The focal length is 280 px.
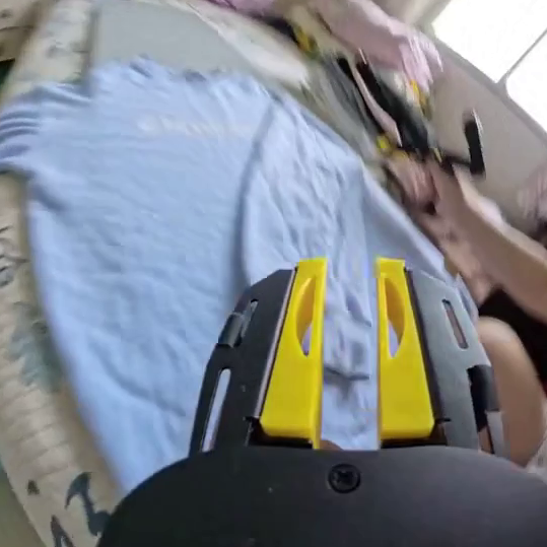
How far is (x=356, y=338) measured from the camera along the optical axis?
0.34m

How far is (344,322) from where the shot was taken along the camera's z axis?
13.61 inches

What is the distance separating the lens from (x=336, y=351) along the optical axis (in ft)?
1.04

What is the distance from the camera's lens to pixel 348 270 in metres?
0.41

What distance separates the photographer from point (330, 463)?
0.05 metres

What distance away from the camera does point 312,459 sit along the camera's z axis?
52 millimetres

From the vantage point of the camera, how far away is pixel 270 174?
17.79 inches
